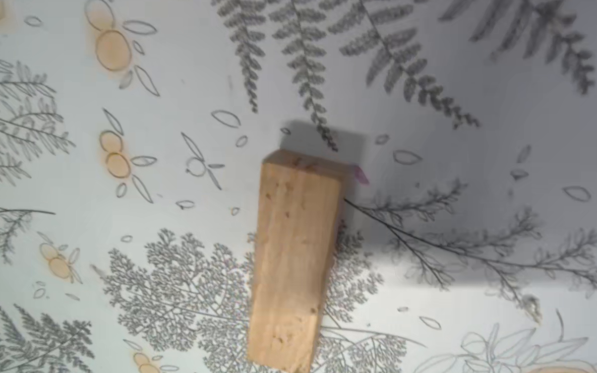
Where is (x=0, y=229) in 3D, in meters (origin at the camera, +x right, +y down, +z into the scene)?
(-0.127, 0.018, 0.165)

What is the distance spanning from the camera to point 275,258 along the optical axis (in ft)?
0.365

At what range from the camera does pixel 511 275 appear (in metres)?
0.105

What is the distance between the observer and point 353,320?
128 millimetres

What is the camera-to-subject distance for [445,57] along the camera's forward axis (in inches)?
3.67

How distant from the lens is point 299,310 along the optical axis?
0.115 metres

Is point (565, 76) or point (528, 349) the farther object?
point (528, 349)

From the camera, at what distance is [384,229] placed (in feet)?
0.371

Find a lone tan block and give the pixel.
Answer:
(292,265)

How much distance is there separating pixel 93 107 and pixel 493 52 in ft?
0.432

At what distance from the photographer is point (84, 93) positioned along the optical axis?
0.131 m

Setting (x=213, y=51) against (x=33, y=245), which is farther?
(x=33, y=245)

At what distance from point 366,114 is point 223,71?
0.154 feet

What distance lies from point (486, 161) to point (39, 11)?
15.0 centimetres

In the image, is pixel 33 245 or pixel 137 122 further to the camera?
pixel 33 245

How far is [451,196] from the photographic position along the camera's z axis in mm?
103

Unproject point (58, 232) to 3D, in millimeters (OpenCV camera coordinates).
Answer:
(-99, 19, 156)

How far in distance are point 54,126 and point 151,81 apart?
46 millimetres
